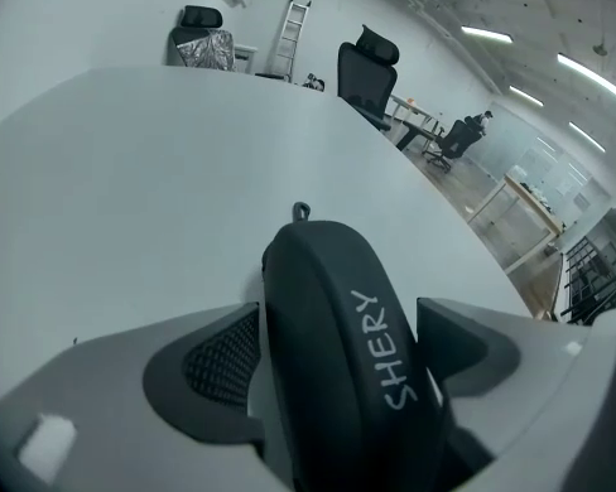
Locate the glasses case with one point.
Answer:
(333, 385)

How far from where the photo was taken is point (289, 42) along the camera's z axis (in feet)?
8.294

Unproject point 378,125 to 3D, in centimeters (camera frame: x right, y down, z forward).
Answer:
(26.5, -47.2, 61.8)

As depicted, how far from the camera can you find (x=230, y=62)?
3.347 feet

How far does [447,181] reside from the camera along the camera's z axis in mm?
2339

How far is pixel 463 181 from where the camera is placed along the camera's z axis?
2610 mm

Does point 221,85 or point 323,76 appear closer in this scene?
point 221,85

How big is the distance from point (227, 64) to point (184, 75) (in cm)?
110.0

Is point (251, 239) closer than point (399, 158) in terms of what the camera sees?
Yes

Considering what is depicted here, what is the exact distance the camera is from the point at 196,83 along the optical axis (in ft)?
1.112

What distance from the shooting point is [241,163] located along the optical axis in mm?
213

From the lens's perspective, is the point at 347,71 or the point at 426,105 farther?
the point at 426,105

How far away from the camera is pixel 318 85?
255.8cm

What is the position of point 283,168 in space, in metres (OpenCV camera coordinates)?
(-0.033, -0.096, 0.228)

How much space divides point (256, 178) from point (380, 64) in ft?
3.925

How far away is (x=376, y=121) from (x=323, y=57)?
405.4 centimetres

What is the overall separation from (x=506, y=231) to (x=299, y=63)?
16.289 feet

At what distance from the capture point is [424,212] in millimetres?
252
